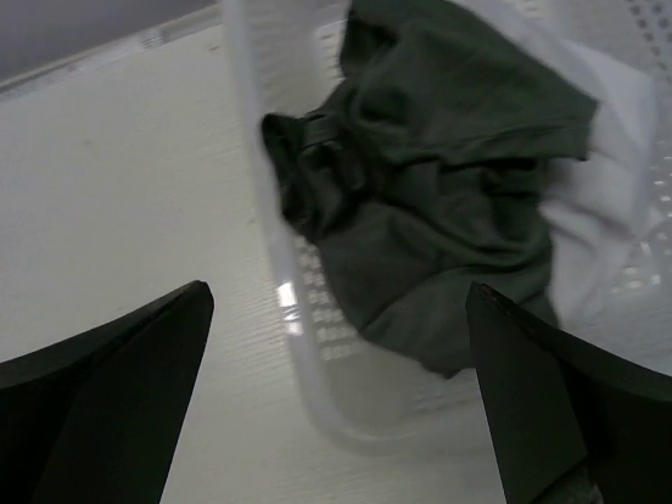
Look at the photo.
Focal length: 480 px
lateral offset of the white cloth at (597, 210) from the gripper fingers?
14.3 cm to the right.
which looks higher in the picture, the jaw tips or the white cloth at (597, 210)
The white cloth at (597, 210).
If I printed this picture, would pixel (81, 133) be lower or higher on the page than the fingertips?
Higher.
